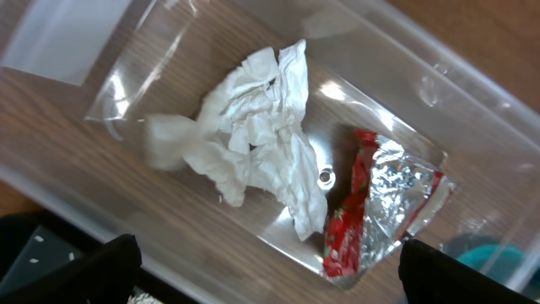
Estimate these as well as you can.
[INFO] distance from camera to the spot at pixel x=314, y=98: 237 millimeters
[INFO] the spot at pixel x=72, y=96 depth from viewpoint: 235 millimeters
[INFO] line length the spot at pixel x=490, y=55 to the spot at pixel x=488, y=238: 165 millimeters
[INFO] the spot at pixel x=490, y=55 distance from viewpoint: 237 millimeters
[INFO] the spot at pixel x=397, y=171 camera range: 209 millimeters
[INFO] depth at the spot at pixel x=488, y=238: 251 millimeters
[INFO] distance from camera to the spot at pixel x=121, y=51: 232 millimeters
